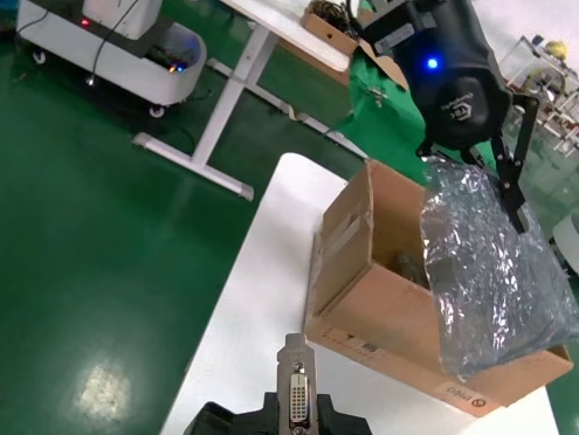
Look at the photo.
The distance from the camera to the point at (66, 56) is 1.84m.
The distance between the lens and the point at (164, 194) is 1.73m.
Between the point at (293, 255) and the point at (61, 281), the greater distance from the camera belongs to the point at (61, 281).
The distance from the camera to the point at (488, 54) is 0.40m.
